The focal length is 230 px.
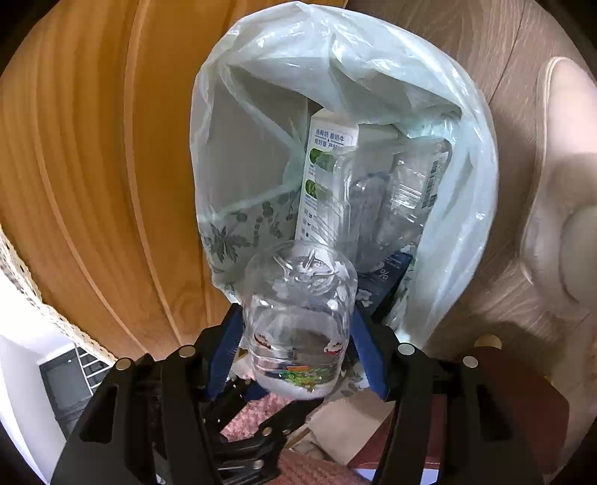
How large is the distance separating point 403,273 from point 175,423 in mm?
201

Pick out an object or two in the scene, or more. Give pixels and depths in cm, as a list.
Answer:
- lined bin (231, 231): 24.6 cm

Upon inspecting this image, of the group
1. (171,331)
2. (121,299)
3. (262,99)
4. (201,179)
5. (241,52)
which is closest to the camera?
(241,52)

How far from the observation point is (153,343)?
0.354 metres

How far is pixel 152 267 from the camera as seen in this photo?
0.248 metres

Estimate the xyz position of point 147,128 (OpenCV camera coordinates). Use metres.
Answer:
(-0.122, -0.095, 0.138)

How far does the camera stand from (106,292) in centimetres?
20.8

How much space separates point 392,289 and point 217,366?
15.8cm

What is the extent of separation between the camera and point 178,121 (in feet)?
0.504

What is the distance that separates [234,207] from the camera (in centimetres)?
23.6

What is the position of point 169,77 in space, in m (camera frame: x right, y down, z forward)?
(-0.098, -0.130, 0.120)

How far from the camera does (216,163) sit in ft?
0.636

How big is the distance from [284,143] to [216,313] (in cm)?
37.8

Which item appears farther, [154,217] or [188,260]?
[188,260]

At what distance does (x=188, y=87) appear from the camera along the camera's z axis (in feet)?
0.449

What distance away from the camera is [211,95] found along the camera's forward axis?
0.462ft

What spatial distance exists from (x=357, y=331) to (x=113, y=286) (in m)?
0.279

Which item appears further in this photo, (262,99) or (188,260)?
(188,260)
